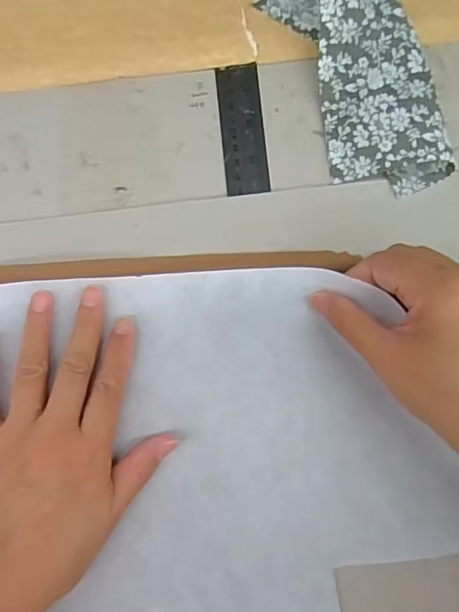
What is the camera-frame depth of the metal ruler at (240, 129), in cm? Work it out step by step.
Edges: (235, 65), (249, 194)
True span across the view: about 8.5 cm
Span in pixels = sqrt((249 - 235)^2 + (194 - 65)^2) = 130 px
Focal length: about 500 px
Distance = focal length * true span / span in pixels = 500 * 8.5 / 130 = 32.7 cm
